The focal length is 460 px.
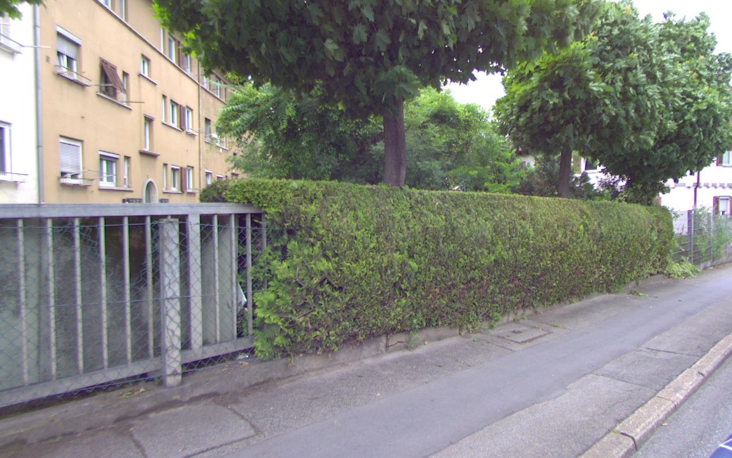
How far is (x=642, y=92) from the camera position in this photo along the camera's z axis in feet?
23.5

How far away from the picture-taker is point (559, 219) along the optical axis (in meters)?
6.55

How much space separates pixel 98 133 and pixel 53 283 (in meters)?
14.2

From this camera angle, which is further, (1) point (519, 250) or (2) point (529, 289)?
(2) point (529, 289)

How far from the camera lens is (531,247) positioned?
6011mm

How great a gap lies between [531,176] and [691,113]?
4276 mm

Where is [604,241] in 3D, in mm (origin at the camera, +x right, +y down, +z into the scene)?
(3965, 205, 7659)

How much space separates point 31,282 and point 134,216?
0.69 m

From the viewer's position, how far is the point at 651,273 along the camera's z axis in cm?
992

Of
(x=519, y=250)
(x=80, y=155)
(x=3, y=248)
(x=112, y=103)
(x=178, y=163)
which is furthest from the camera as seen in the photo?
(x=178, y=163)

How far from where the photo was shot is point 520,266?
234 inches

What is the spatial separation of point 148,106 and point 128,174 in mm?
3184

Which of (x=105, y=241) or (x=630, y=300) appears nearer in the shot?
(x=105, y=241)

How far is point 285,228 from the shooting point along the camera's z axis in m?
3.74

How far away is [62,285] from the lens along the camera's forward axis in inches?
113

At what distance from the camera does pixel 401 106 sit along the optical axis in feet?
15.5

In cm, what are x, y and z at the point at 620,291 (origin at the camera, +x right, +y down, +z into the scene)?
(466, 110, 846)

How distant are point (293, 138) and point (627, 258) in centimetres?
861

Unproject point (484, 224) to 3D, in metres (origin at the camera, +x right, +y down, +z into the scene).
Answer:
(1.36, -0.04, 5.32)

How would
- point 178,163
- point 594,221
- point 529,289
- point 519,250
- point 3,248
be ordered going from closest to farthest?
1. point 3,248
2. point 519,250
3. point 529,289
4. point 594,221
5. point 178,163

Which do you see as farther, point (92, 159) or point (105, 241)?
point (92, 159)

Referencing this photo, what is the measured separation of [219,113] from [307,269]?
1037 centimetres

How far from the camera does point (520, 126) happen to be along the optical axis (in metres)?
7.95
